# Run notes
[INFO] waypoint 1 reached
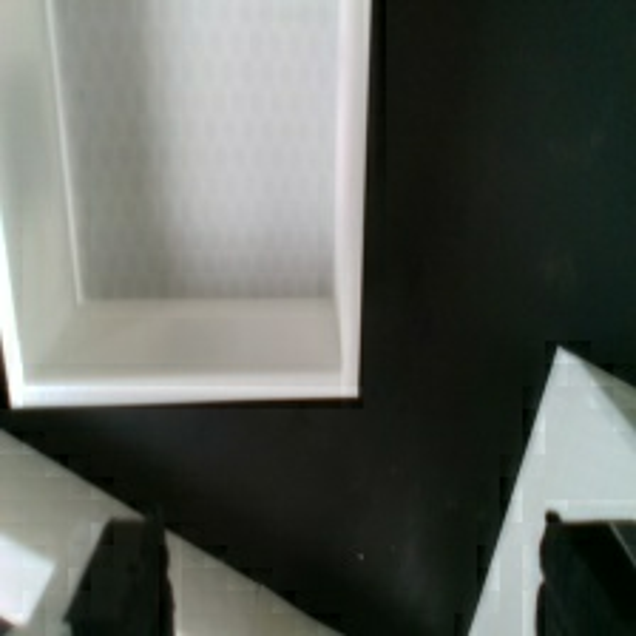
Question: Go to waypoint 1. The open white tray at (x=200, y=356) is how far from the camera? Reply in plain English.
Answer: The distance between the camera and the open white tray at (x=200, y=356) comes out to 146 millimetres.

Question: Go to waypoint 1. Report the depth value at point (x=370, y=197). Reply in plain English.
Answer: The distance between the camera and point (x=370, y=197) comes out to 173 millimetres.

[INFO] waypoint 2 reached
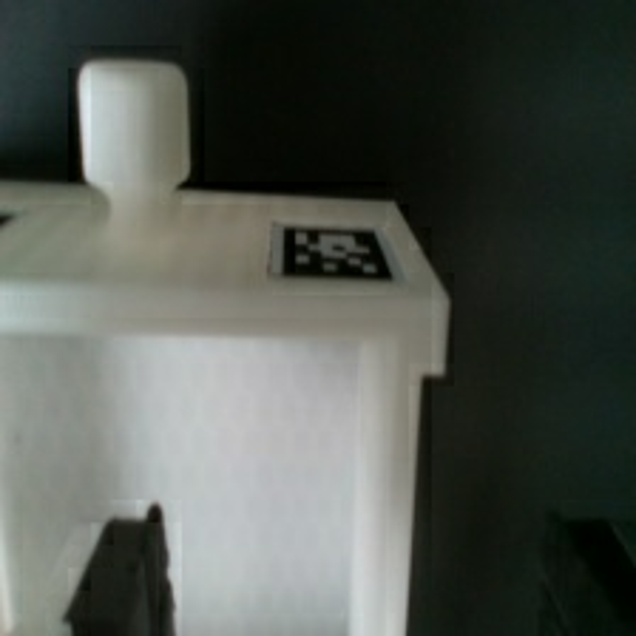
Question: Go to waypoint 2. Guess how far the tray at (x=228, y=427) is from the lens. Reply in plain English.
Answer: The estimated depth of the tray at (x=228, y=427) from the camera is 122 millimetres.

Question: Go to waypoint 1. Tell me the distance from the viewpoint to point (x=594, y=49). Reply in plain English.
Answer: The depth of point (x=594, y=49) is 167 millimetres.

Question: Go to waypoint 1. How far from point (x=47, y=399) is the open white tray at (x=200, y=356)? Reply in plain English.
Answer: In the real scene, the open white tray at (x=200, y=356) and point (x=47, y=399) are separated by 45 millimetres, point to point.

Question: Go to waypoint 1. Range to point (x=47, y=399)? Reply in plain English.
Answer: Measured from the camera, point (x=47, y=399) is 137 millimetres away.

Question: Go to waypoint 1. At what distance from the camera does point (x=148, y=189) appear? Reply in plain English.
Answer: Point (x=148, y=189) is at a depth of 166 millimetres.

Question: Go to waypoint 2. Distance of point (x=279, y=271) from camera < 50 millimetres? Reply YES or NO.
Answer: NO

